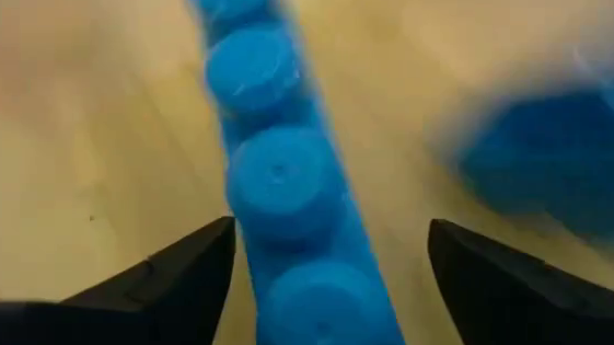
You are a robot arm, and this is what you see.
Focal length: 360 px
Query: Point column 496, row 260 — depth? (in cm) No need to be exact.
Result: about 8 cm
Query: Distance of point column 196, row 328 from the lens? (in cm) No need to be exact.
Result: about 8 cm
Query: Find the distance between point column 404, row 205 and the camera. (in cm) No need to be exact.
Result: about 14 cm
